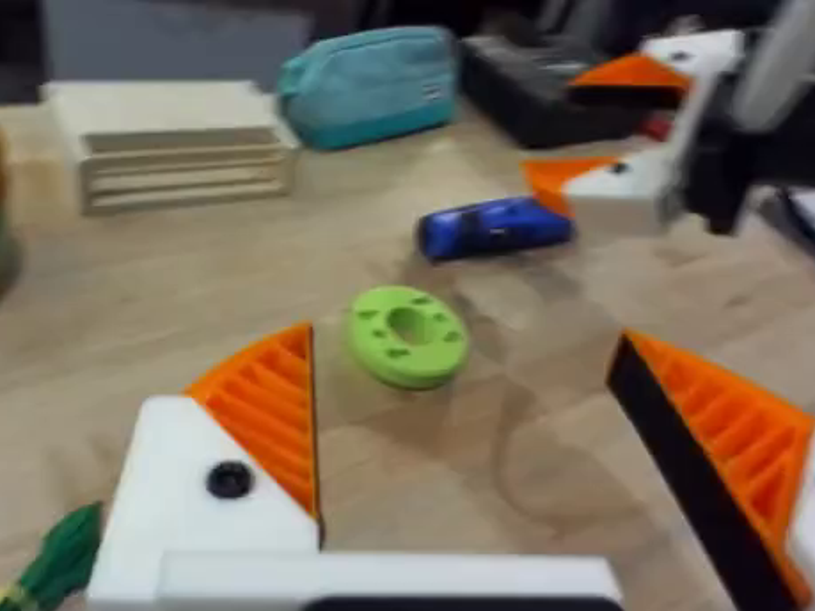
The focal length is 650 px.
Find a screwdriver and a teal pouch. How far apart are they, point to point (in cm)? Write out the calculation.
Screwdriver: pixel (498, 226), depth ≈ 56.7 cm
Teal pouch: pixel (371, 80), depth ≈ 64.6 cm
Gap in the image plane ≈ 18.9 cm
Depth gap = 64.6 - 56.7 = 7.9 cm
Total distance = √(gap in the image plane² + depth gap²) = √(18.9² + 7.9²) = 20.5 cm
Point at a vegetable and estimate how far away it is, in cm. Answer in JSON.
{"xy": [43, 578], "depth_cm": 29.7}
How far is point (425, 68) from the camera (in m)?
0.695
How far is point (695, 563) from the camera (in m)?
0.416
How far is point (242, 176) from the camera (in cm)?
56.4
